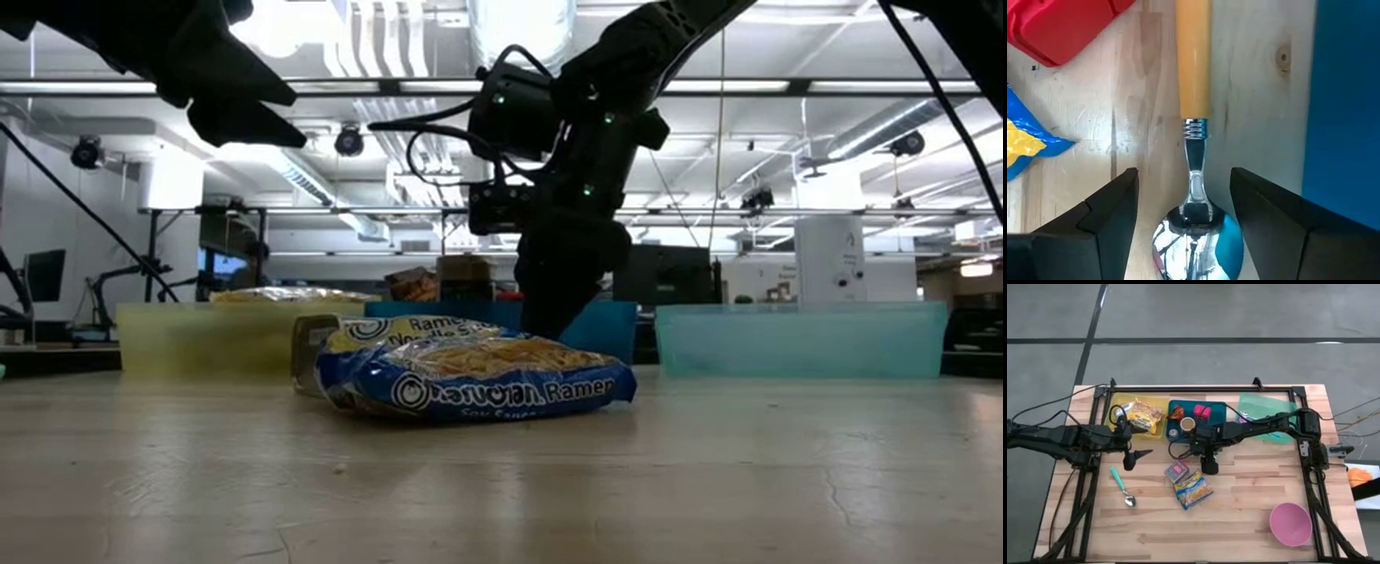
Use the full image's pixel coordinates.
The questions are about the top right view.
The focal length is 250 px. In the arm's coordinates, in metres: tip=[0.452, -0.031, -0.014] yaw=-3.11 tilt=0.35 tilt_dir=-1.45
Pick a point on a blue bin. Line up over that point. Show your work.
Blue bin: pixel (1362, 117)
Going straight down, the gripper lands at: (1190, 182)
Error right in the picture ≈ 0.077 m
Error up in the picture ≈ 0.029 m
Picture right, in the arm's axes = (cos(yaw), sin(yaw)) = (cos(-3.11), sin(-3.11)) = (-1.000, -0.032)
Picture up, in the arm's axes = (-sin(yaw), cos(yaw)) = (0.032, -1.000)
Move = error right × picture right + error up × picture up = 0.077 × (-1.000, -0.032) + 0.029 × (0.032, -1.000) = (-0.076, -0.031) m
New position = tip + move = (0.452, -0.031) + (-0.076, -0.031) = (0.376, -0.062) m
Length of the move = √((-0.076)² + (-0.031)²) = 0.082 m
Lined up already (within 0.02 m)? 0.082 ≥ 0.02, so no
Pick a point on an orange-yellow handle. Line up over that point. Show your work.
Orange-yellow handle: pixel (1194, 61)
Going straight down, the gripper lands at: (1190, 182)
Error right in the picture ≈ 0.001 m
Error up in the picture ≈ 0.049 m
Picture right, in the arm's axes = (cos(yaw), sin(yaw)) = (cos(-3.11), sin(-3.11)) = (-1.000, -0.032)
Picture up, in the arm's axes = (-sin(yaw), cos(yaw)) = (0.032, -1.000)
Move = error right × picture right + error up × picture up = 0.001 × (-1.000, -0.032) + 0.049 × (0.032, -1.000) = (0.001, -0.049) m
New position = tip + move = (0.452, -0.031) + (0.001, -0.049) = (0.453, -0.080) m
Length of the move = √(0.001² + (-0.049)²) = 0.049 m
Lined up already (within 0.02 m)? 0.049 ≥ 0.02, so no
